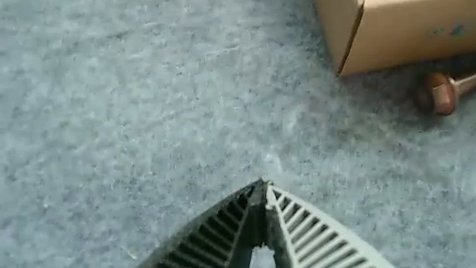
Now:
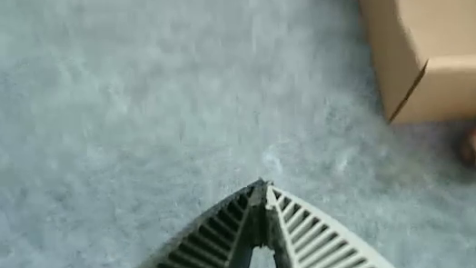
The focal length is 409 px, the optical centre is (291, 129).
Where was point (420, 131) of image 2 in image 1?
[372, 79]
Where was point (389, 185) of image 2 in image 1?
[344, 140]
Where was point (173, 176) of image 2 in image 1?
[108, 159]
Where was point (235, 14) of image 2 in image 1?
out of view
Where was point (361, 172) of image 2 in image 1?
[313, 129]
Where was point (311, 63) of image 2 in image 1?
[250, 19]
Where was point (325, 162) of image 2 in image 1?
[274, 123]
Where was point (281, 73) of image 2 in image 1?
[218, 34]
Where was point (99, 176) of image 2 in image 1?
[27, 168]
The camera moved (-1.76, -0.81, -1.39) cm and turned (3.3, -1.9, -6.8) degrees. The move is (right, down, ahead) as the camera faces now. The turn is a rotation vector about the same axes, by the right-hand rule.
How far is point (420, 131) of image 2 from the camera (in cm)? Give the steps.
Same point in image 1: (372, 79)
Lens distortion: small
With the camera's turn undone = (372, 79) rotated by (-3.3, 1.9, 6.8) degrees = (390, 113)
Shift in x = 390 - 420 = -30 px
Pixels from centre = 390 - 291 = 99 px
Depth = (focal length * move right - pixels from centre * move ahead) / shift = (409 * (-1.76) - 99 * (-1.39)) / (-30) = (-719.84 - (-137.61)) / (-30) = -582.23 / (-30) = 19.4 cm
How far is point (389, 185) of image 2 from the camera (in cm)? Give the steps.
Same point in image 1: (344, 140)
Lens distortion: small
With the camera's turn undone = (344, 140) rotated by (-3.3, 1.9, 6.8) degrees = (355, 171)
Shift in x = 355 - 389 = -34 px
Pixels from centre = 355 - 291 = 64 px
Depth = (focal length * move right - pixels from centre * move ahead) / shift = (409 * (-1.76) - 64 * (-1.39)) / (-34) = (-719.84 - (-88.96)) / (-34) = -630.88 / (-34) = 18.6 cm
